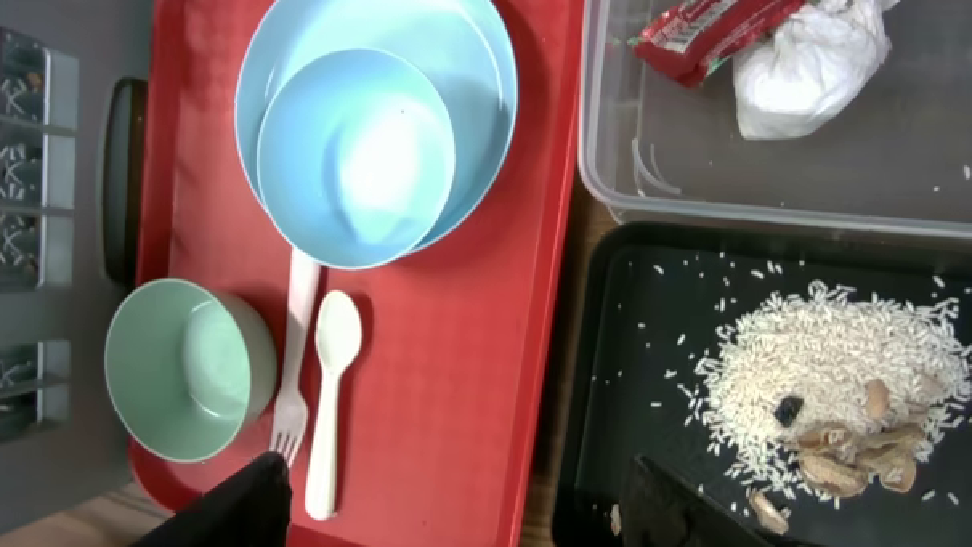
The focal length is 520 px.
From the hand's current position, the red wrapper near (x=700, y=24) is to the right.
The red wrapper near (x=700, y=24) lies ahead of the gripper tips, along the gripper axis, by 21 centimetres.
In the tool frame, the up-or-down offset from the tool line to the red wrapper near (x=700, y=24) is 8 centimetres up.
